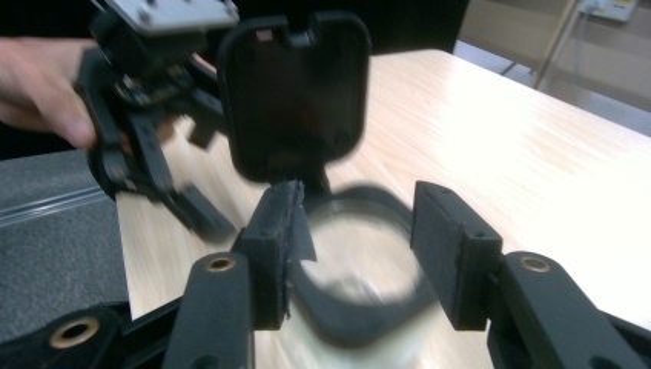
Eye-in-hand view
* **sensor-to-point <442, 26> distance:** 48.3 in.
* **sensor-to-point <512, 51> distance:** 63.3 in.
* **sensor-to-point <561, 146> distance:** 15.4 in.
